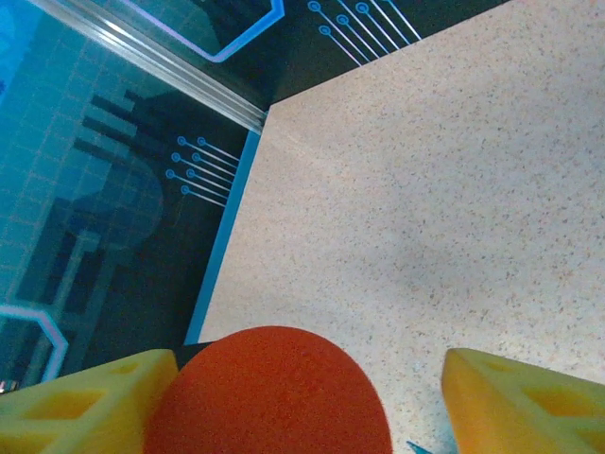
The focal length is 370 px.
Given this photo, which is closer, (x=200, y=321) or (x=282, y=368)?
(x=282, y=368)

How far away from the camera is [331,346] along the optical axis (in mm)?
78

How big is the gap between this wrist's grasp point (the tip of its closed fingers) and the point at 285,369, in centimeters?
1.9

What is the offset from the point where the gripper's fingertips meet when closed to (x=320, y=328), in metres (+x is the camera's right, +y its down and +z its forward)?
(0.020, 0.090, 0.380)

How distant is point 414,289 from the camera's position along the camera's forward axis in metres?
0.391

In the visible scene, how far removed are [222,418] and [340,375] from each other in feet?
0.080

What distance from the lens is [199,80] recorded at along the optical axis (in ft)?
2.459

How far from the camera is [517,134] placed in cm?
36.1

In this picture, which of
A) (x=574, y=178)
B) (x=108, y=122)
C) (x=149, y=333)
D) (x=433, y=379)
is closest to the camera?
(x=574, y=178)

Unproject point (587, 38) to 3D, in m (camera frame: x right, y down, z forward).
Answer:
(0.263, -0.179, 0.341)

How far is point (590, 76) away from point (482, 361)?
369 millimetres

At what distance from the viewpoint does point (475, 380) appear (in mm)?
77

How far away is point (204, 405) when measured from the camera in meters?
0.073

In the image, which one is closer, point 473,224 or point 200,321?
point 473,224

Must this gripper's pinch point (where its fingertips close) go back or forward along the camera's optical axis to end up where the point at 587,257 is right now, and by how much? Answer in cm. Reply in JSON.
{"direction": "forward", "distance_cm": 19.3}

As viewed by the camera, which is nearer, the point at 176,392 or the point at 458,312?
the point at 176,392

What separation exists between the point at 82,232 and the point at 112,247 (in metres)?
0.056

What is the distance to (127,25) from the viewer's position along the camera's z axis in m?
0.649

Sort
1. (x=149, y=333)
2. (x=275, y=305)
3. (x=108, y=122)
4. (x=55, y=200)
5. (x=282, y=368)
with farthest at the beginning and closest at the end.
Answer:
(x=149, y=333)
(x=108, y=122)
(x=55, y=200)
(x=275, y=305)
(x=282, y=368)

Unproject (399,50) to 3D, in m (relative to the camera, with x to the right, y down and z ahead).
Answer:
(0.139, -0.263, 0.537)

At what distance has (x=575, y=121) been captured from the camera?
325 millimetres

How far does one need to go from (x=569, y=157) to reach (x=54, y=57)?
74.8 cm

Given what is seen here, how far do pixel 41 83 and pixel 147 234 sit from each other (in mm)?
302

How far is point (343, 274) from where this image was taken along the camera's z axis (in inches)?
18.68

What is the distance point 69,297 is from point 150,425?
66.7 cm

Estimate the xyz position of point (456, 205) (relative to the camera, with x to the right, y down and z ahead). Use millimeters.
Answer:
(159, -26, 386)

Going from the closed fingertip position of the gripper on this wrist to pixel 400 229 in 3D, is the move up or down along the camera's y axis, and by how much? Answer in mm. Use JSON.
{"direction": "up", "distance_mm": 36}
